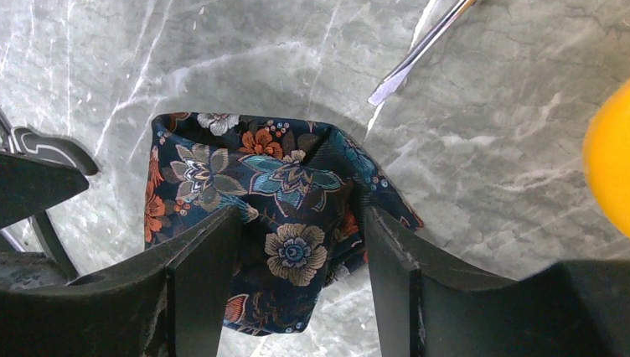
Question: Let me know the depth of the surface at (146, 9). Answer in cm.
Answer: Roughly 20.4 cm.

